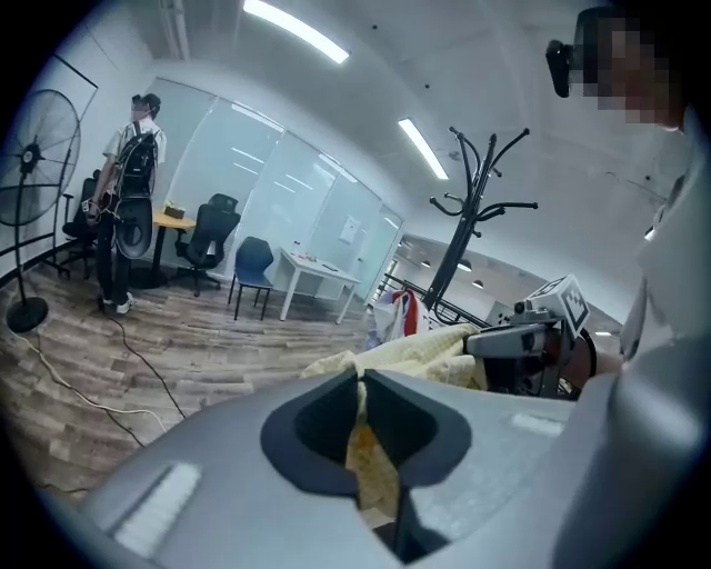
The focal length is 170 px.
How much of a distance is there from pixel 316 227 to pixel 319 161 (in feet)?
3.477

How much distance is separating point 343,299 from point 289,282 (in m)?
1.381

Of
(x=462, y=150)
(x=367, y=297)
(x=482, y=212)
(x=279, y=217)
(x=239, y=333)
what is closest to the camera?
(x=462, y=150)

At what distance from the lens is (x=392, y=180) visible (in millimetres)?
3094

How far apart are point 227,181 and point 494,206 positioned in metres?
2.719

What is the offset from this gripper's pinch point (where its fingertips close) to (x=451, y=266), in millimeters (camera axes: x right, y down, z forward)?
(278, -118, 358)

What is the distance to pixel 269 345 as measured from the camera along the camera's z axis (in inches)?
56.28

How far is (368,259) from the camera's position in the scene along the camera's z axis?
3.675m

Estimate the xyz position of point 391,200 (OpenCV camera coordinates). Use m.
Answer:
(0.730, -1.856, 3.302)

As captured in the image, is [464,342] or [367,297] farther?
[367,297]

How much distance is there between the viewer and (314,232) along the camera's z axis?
2.692 metres

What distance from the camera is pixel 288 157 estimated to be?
1948 mm

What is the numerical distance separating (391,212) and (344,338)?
285.1 cm

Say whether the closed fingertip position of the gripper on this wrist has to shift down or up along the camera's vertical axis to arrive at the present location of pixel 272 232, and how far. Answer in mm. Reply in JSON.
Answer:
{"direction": "up", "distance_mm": 876}

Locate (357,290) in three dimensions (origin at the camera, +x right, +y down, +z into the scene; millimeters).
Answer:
(-6, 80, 3967)

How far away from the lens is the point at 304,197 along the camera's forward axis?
2353mm

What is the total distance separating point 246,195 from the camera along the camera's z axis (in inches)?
73.76

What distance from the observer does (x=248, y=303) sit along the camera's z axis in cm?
186.7

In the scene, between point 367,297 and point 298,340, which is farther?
point 367,297

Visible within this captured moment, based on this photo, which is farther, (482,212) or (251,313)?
(251,313)

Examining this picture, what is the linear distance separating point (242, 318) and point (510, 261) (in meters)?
3.990

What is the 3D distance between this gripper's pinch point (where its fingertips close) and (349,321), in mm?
2736

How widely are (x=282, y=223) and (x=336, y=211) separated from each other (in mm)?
940

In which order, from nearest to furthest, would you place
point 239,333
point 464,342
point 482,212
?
point 464,342 < point 482,212 < point 239,333

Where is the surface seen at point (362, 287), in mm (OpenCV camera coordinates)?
(126, 0, 3948)

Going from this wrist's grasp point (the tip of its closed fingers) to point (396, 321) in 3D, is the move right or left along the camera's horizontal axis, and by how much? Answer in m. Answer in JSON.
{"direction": "right", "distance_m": 0.091}

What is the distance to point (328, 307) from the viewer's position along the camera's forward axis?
299.5 centimetres
